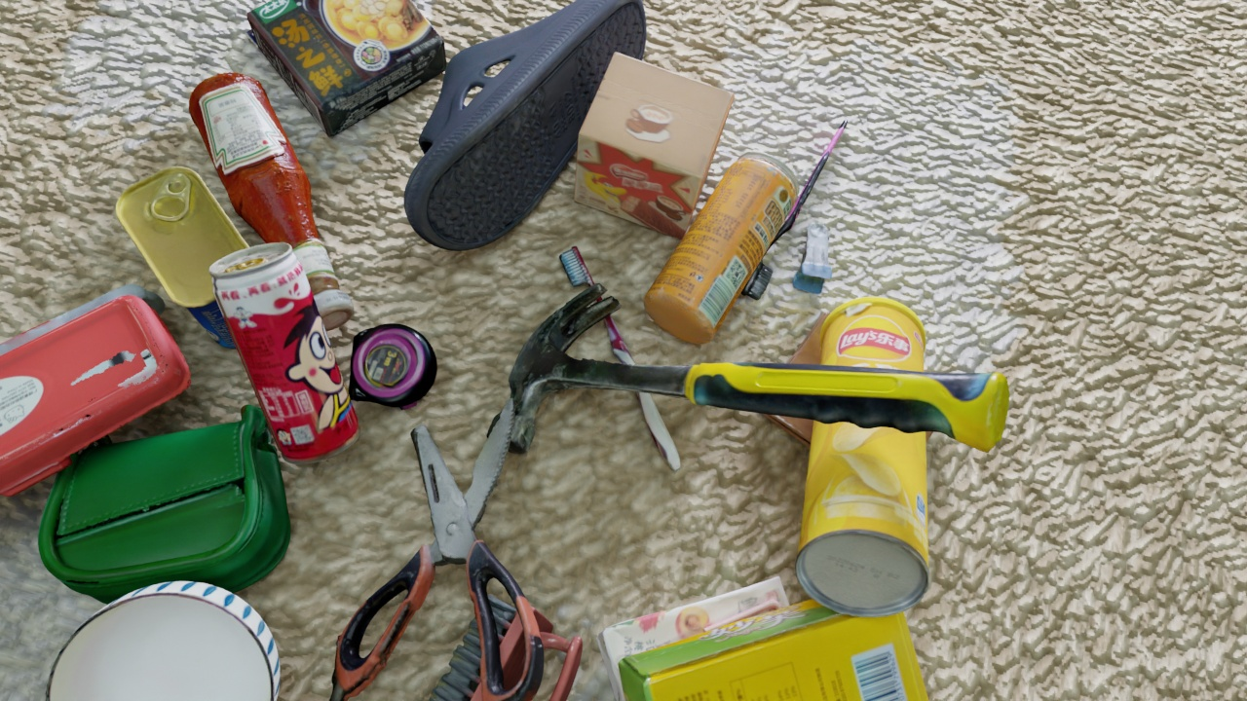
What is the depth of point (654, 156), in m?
0.63
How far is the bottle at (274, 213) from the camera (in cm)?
64.2
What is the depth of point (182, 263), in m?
0.58
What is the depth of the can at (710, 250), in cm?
66.1
